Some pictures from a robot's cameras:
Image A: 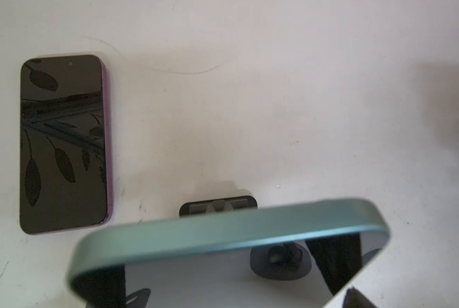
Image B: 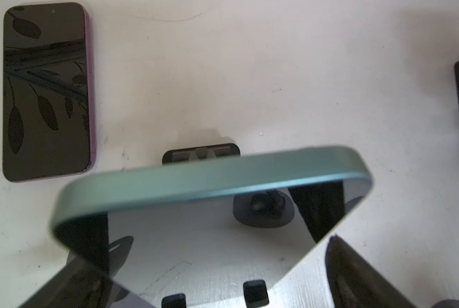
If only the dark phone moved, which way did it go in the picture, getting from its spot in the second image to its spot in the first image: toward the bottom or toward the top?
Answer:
toward the bottom
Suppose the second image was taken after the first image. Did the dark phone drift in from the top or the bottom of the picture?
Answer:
the bottom
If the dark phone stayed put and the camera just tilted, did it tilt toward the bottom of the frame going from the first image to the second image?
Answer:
yes
